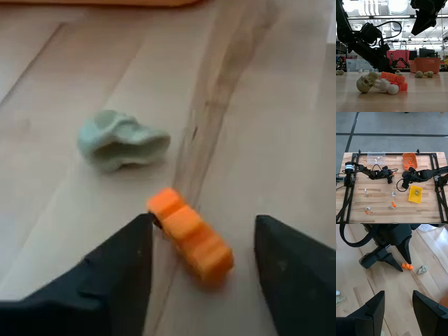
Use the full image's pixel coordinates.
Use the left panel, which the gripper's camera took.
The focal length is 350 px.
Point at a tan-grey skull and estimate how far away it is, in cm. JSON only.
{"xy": [121, 142], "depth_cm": 12.5}
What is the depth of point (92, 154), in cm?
12.7
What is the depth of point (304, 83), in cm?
14.8
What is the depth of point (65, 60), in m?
0.180
